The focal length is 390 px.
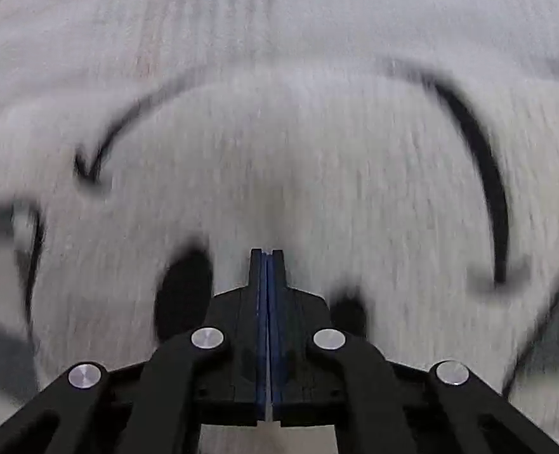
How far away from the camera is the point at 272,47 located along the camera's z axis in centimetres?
15.6

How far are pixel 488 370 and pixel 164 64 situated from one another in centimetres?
19.2

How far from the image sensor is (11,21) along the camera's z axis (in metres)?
0.179

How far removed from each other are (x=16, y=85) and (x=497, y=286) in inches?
10.26

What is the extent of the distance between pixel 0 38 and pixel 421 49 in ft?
0.807

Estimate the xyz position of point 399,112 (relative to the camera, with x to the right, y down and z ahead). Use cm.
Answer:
(4.6, -4.2, 13.8)

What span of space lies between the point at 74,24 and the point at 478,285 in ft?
0.761

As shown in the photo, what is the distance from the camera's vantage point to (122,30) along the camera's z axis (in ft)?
0.549

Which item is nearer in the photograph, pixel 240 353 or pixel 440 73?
pixel 240 353

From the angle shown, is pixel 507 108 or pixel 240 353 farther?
pixel 507 108

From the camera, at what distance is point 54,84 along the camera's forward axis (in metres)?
0.174

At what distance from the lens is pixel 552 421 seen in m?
0.126

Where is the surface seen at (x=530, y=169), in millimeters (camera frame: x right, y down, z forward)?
(99, -19, 130)

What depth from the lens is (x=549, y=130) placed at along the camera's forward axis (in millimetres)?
129

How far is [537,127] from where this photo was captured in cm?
13.0

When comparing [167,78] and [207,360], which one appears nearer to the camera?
[207,360]

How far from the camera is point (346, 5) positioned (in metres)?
0.151

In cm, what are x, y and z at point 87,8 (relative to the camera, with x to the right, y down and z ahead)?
(-10.6, -11.6, 17.0)

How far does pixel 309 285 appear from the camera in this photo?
141mm

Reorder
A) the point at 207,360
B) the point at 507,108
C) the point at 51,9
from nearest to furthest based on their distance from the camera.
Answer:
the point at 207,360 < the point at 507,108 < the point at 51,9

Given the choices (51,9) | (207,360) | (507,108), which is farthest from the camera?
(51,9)

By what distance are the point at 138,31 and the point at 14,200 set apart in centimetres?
10.5

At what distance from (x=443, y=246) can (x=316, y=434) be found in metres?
0.088
